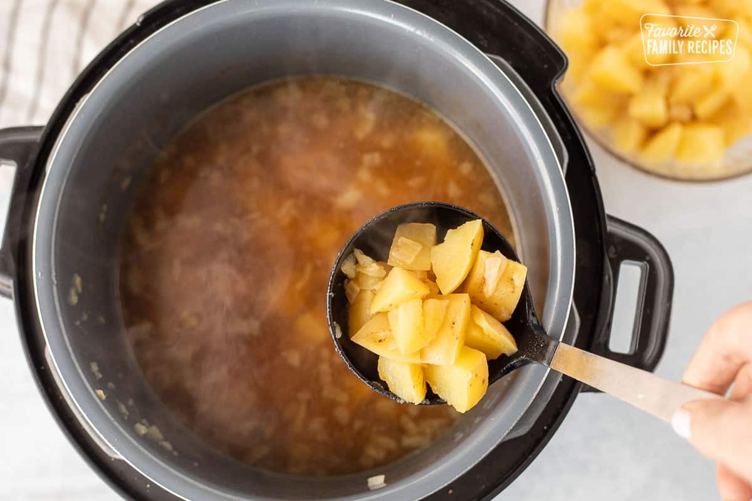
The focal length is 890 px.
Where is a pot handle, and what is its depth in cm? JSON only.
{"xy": [648, 295], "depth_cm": 46.9}
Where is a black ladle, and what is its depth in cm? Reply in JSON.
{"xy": [519, 322], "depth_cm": 41.9}
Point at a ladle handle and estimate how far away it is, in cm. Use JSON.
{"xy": [625, 382], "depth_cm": 36.9}
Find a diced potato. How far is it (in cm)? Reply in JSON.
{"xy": [456, 255], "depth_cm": 41.0}
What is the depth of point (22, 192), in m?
0.460
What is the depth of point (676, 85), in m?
0.493
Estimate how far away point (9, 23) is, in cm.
55.1
